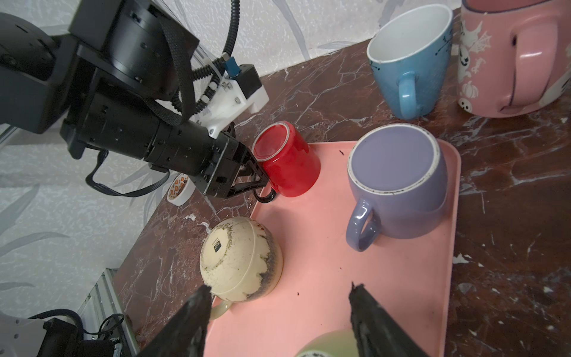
[INFO] physical length of the red mug located at (288, 159): 113 millimeters
[INFO] the cream mug located at (241, 253) depth from viewpoint: 232 millimeters
[INFO] object width the cream mug located at (241, 253): 98 millimeters
[INFO] the red mug located at (288, 159) grasp width: 74 millimeters
[INFO] depth to the pink tray: 207 millimeters
